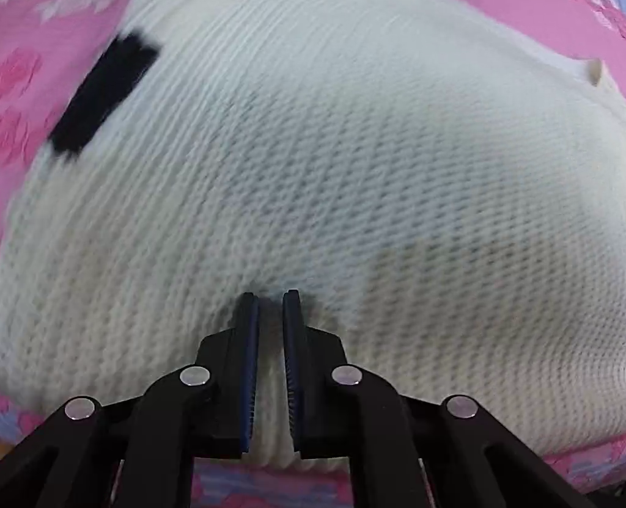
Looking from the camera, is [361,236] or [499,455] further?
[361,236]

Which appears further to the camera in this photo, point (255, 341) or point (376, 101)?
point (376, 101)

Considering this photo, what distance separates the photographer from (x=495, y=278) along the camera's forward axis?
126 mm

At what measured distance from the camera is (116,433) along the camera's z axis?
6.3 centimetres

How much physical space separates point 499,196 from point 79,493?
0.506ft

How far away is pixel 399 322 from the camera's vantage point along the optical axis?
121 millimetres

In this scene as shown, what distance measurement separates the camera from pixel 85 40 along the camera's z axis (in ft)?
0.472

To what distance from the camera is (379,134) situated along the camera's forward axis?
131mm

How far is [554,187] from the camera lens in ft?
0.470

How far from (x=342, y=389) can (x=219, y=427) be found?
2.6 cm

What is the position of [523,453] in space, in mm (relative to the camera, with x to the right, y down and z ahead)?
(41, 39, 57)

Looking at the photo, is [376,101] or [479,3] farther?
[479,3]

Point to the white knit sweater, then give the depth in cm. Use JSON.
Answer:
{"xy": [331, 152], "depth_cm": 12.7}

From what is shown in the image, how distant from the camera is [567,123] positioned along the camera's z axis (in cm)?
16.2

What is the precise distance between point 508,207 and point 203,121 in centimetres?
12.0

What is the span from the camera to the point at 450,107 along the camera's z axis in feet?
0.458

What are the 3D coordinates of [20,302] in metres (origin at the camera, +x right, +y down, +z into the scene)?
(-0.097, 0.020, 0.099)
